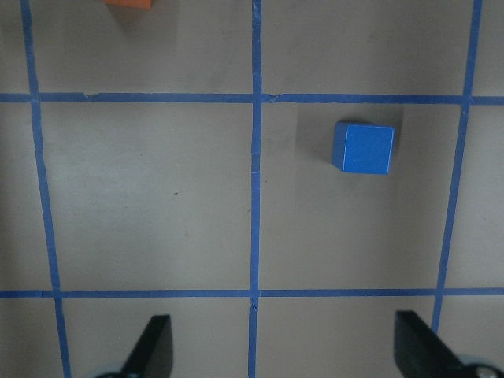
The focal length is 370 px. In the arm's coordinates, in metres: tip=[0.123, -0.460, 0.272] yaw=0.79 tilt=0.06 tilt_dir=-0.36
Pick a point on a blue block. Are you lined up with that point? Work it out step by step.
Blue block: at (363, 145)
Going straight down, the gripper lands at: (258, 199)
Gap right in the picture: about 0.106 m
Gap up in the picture: about 0.065 m
Picture right, in the arm's axes = (cos(yaw), sin(yaw)) = (cos(0.79), sin(0.79)) = (0.704, 0.710)
Picture up, in the arm's axes = (-sin(yaw), cos(yaw)) = (-0.710, 0.704)
Move = gap right * picture right + gap up * picture up = 0.106 * (0.704, 0.710) + 0.065 * (-0.710, 0.704) = (0.028, 0.121) m
Target = tip + move = (0.123, -0.460) + (0.028, 0.121) = (0.151, -0.339) m
Distance to move = sqrt(0.028^2 + 0.121^2) = 0.124 m
Lined up (within 0.02 m)? 0.124 >= 0.02, so no
